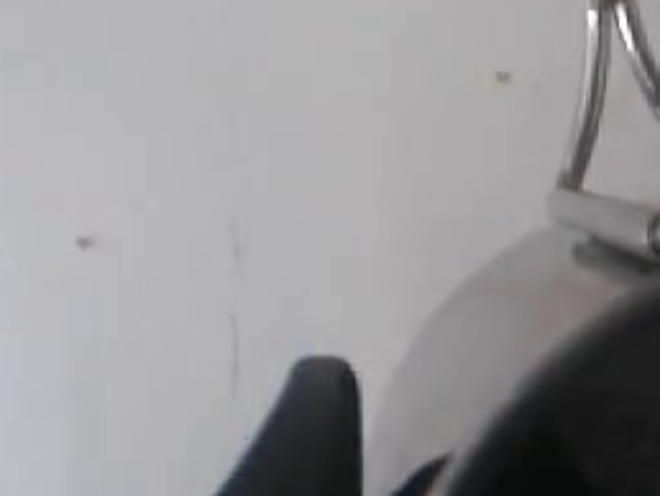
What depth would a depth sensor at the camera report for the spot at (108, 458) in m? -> 0.184 meters
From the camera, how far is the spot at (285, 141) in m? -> 0.181 meters
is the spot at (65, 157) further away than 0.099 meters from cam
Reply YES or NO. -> YES
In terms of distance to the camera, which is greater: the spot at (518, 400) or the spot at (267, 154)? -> The spot at (267, 154)
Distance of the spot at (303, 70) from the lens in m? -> 0.180 meters
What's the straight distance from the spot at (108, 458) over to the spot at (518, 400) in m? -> 0.092 meters
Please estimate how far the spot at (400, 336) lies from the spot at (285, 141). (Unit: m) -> 0.032 meters
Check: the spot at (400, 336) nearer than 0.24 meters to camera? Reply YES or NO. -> YES
